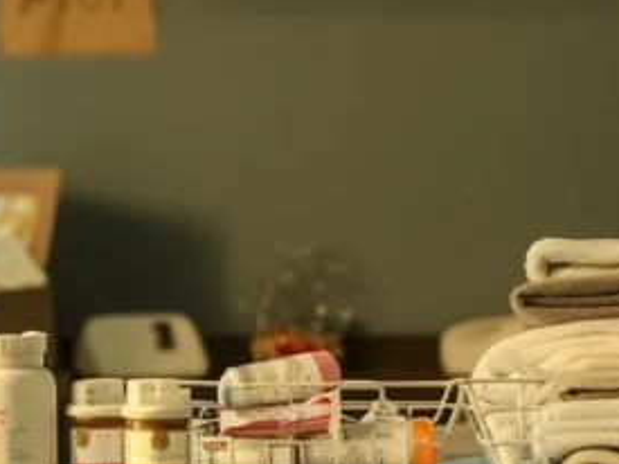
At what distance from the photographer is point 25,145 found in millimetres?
3092

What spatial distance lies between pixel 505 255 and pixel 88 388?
1.76 m

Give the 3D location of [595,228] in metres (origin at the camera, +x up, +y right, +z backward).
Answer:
(0.01, 0.38, -3.17)

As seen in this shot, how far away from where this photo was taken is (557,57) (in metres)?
3.17

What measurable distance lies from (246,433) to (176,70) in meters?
1.53

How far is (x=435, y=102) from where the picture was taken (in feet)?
10.4

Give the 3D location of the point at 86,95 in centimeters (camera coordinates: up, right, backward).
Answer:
(19, -30, -310)

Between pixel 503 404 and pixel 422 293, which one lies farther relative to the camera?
pixel 422 293

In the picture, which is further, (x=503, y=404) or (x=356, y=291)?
(x=356, y=291)

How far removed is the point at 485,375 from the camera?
1602mm

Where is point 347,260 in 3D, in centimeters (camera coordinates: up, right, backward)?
(-4, 5, -314)

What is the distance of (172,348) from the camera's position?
2.96 meters

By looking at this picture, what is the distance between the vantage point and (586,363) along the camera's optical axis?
1.58 m

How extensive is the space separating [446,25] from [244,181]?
0.35 metres

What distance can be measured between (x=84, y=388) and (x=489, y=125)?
1765mm

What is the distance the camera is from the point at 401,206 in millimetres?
3153

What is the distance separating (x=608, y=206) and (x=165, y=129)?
61 centimetres

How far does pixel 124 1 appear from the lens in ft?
10.2

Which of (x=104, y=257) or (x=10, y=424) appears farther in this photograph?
(x=104, y=257)

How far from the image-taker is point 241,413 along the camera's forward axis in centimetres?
164

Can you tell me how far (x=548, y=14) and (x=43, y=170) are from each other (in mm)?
722
